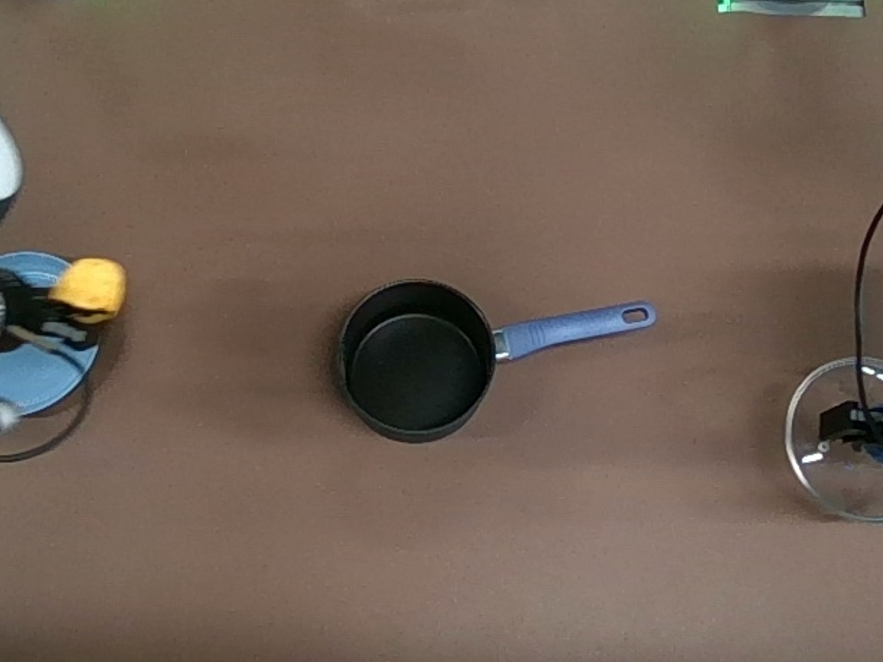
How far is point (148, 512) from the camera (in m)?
1.036
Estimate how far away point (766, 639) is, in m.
0.995
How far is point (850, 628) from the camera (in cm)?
99.7
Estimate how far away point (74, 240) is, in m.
1.142
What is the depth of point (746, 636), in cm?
99.5
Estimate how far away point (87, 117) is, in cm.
119.1
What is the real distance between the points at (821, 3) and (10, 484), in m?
1.177
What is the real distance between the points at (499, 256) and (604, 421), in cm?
23.1
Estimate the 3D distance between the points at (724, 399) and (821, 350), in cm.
13.1
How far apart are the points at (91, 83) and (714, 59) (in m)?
0.802
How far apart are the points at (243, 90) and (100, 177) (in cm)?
21.1
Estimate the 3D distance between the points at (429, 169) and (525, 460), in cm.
37.6
